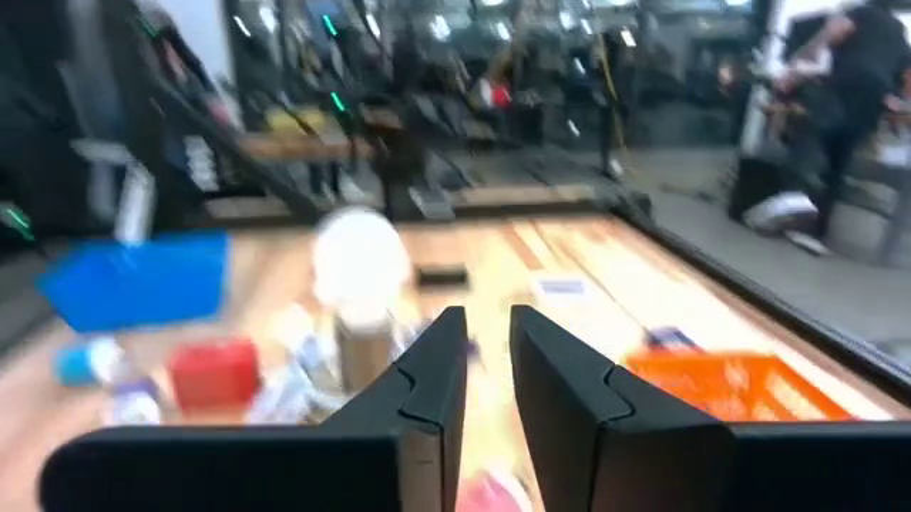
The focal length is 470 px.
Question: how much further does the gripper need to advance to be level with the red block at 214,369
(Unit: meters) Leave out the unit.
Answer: 0.192

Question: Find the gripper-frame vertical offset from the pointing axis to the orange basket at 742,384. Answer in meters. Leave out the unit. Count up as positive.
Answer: -0.139

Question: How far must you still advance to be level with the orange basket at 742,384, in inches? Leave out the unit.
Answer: 6.7

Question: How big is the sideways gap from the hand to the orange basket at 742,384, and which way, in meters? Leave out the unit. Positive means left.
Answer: -0.187

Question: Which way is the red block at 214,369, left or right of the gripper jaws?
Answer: left

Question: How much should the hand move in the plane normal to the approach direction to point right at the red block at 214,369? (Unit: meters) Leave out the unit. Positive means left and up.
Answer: 0.187, -0.143

